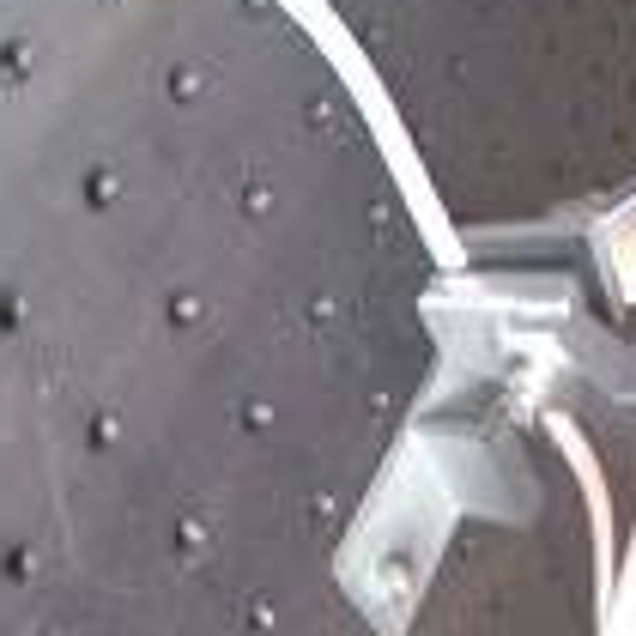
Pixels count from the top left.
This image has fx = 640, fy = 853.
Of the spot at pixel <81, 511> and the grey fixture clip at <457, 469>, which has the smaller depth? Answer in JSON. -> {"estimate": "spot at pixel <81, 511>"}
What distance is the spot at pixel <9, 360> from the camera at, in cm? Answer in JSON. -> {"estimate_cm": 10.7}
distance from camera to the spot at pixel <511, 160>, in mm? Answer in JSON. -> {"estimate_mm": 197}
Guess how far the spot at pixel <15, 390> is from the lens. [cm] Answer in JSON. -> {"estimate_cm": 10.7}
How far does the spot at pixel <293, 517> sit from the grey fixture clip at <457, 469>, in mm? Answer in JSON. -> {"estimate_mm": 46}
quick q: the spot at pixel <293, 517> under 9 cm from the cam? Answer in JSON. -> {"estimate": false}
